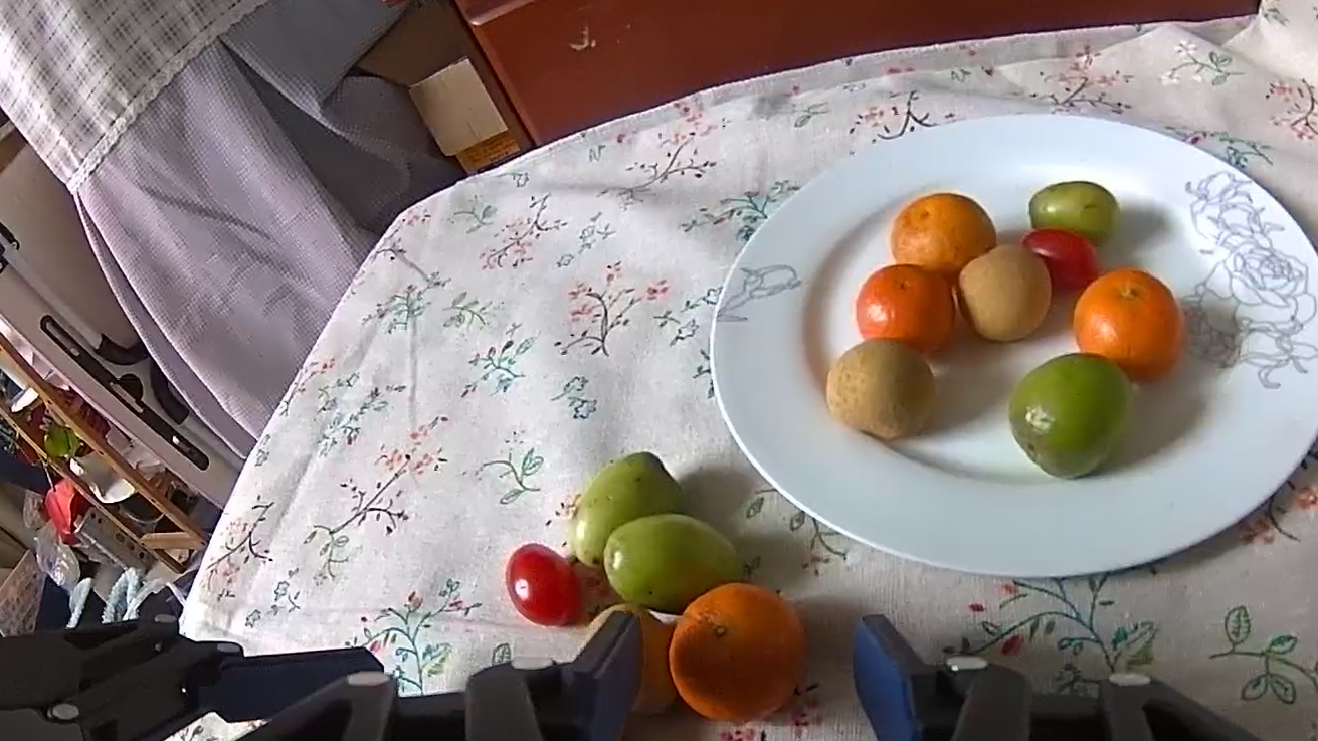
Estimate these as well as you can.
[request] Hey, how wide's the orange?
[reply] roughly 32 millimeters
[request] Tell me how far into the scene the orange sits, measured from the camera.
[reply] Estimated at 162 millimeters.
